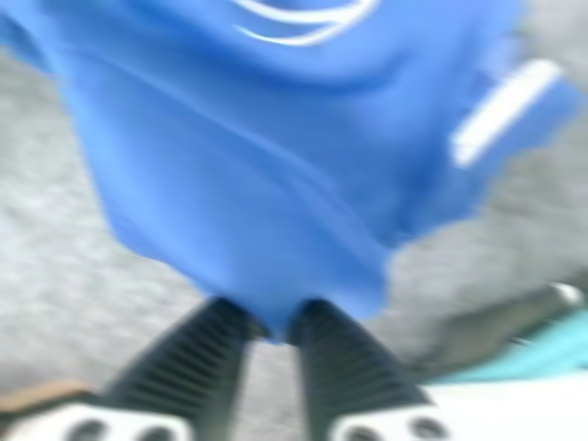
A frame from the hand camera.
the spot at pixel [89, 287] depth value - 23 centimetres.
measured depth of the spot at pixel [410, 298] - 23 centimetres.
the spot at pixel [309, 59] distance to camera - 16 centimetres.
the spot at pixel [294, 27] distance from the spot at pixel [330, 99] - 3 centimetres.
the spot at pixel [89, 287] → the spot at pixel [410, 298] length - 18 centimetres.
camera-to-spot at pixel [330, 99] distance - 17 centimetres.
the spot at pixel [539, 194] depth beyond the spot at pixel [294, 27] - 4 centimetres.
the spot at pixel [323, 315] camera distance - 12 centimetres.
